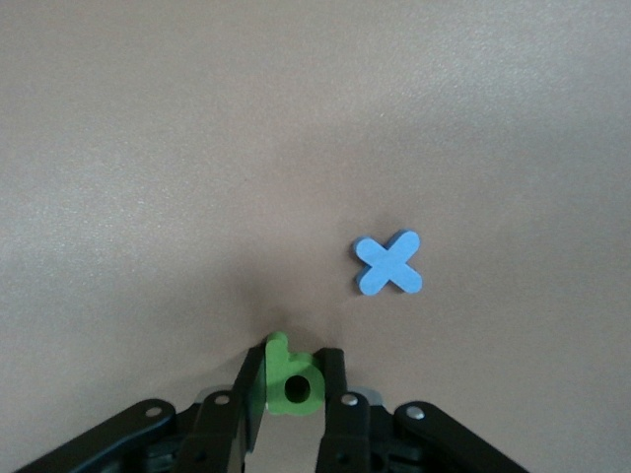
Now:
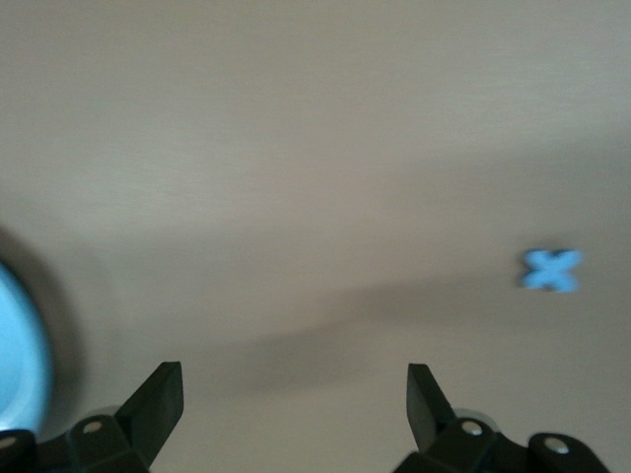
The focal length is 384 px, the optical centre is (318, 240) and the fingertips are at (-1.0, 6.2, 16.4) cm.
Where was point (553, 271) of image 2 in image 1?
[392, 265]
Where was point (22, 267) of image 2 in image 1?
out of view
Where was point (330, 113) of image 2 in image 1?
out of view
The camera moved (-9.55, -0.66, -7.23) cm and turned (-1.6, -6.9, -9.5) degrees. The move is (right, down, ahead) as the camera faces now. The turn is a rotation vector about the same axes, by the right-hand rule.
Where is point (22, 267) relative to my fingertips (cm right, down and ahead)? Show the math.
Same point in image 1: out of view, so can't triangulate
Estimated depth: about 25.9 cm
Right of the camera: about -20.3 cm
Down from the camera: about 1.8 cm
Offset = (right, down, depth) - fingertips = (-20.3, 1.8, 25.9) - (-1.0, 6.2, 16.4) = (-19.3, -4.4, 9.5) cm
Between the fingers? no
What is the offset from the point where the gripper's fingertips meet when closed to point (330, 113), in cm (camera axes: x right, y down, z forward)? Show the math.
Same point in image 1: out of view, so can't triangulate
Estimated depth: about 22.0 cm
Right of the camera = (x - centre x) * depth / focal length = (330 - 318) * 22.0 / 384 = 0.7 cm
Down from the camera = (y - centre y) * depth / focal length = (113 - 240) * 22.0 / 384 = -7.3 cm
Offset = (right, down, depth) - fingertips = (0.7, -7.3, 22.0) - (-1.0, 6.2, 16.4) = (1.7, -13.5, 5.6) cm
Between the fingers? no
